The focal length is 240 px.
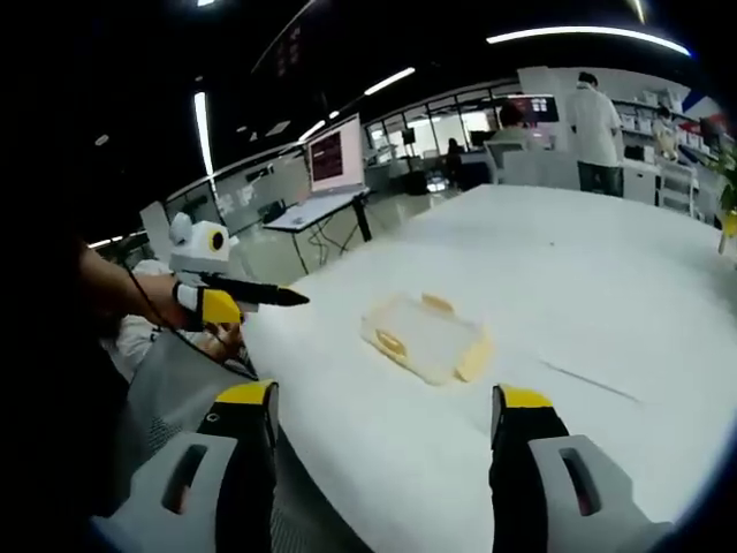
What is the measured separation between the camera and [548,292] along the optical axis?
0.319 m

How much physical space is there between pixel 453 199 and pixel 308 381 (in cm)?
88.7

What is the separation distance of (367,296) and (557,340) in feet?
1.100

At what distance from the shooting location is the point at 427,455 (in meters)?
0.185

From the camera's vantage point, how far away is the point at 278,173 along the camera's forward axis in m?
4.876

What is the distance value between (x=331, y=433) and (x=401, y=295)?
10.52 inches

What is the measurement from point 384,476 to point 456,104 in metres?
6.017

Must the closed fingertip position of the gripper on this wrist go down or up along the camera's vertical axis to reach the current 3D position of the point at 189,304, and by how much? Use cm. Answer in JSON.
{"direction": "up", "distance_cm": 3.2}

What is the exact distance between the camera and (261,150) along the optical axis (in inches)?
195.00

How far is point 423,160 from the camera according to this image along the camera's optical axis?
4.765 meters

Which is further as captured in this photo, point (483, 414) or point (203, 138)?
point (203, 138)

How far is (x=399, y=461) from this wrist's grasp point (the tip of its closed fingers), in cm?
13.2

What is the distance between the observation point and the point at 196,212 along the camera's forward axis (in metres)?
4.468

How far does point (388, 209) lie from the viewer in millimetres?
4369

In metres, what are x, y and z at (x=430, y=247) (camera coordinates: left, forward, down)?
(-0.130, 0.587, -0.083)

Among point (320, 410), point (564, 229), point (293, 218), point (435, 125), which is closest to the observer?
point (320, 410)

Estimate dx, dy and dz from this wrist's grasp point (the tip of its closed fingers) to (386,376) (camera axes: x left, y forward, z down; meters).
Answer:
(0.000, 0.161, 0.064)

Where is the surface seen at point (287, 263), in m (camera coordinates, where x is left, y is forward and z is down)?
(1.311, 3.390, -0.256)

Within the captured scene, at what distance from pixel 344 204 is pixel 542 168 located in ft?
3.755

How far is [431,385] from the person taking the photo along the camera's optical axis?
0.258 m

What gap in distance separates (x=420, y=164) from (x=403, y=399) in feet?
17.515

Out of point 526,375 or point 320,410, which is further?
point 320,410

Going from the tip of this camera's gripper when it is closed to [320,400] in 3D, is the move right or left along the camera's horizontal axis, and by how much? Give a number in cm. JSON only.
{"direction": "left", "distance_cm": 8.3}

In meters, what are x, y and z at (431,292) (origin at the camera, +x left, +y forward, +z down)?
(-0.095, 0.421, 0.020)

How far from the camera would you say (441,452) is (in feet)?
0.603

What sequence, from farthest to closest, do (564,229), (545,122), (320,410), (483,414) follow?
(545,122) > (564,229) > (320,410) > (483,414)

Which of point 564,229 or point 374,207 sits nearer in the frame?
point 564,229
